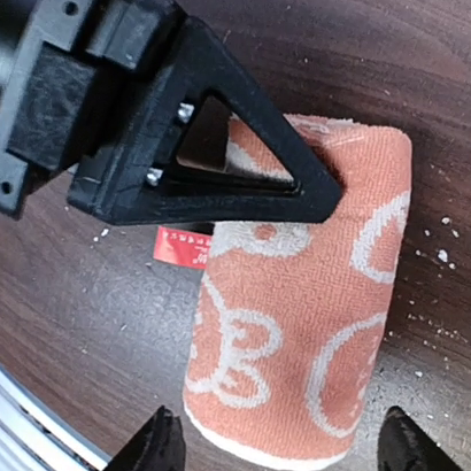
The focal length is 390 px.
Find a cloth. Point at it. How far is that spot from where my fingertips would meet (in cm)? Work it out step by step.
Where the fingertips would meet: at (278, 429), depth ~ 9.2 cm
Cloth: at (291, 317), depth ~ 13.2 cm
Forward = object depth - fingertip depth = 13.2 - 9.2 = 4.0 cm
Right of the fingertips ~ 0.5 cm
Down from the fingertips ~ -2.1 cm
Straight-line distance = sqrt(forward**2 + right**2 + down**2) = sqrt(4.0**2 + 0.5**2 + (-2.1)**2) = 4.5 cm
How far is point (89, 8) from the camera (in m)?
0.069
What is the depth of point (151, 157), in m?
0.107
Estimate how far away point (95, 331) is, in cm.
19.6
